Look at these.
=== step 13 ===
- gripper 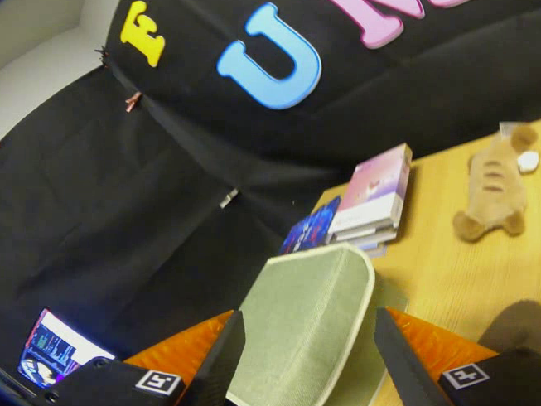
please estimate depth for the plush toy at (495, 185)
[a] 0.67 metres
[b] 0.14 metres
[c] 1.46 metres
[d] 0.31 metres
[d]
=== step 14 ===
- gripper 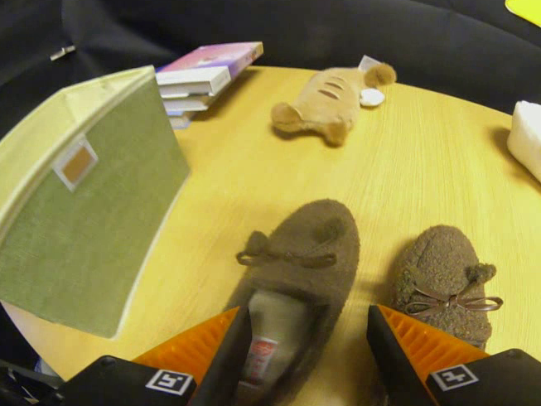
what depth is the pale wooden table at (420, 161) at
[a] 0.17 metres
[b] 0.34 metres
[b]
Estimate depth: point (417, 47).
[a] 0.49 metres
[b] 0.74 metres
[a]
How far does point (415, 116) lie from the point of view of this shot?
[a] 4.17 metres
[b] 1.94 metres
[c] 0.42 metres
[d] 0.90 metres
[c]
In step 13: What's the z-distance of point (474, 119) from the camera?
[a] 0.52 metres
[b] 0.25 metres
[a]
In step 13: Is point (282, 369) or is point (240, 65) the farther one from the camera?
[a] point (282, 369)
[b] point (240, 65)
[b]
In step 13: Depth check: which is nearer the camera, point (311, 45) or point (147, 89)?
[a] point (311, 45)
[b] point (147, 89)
[a]
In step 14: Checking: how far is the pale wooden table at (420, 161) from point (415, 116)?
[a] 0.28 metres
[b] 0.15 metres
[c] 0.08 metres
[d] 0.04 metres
[b]
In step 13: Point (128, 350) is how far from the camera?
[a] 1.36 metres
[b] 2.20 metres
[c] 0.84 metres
[c]
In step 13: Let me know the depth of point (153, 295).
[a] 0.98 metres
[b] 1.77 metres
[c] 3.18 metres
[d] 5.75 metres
[a]
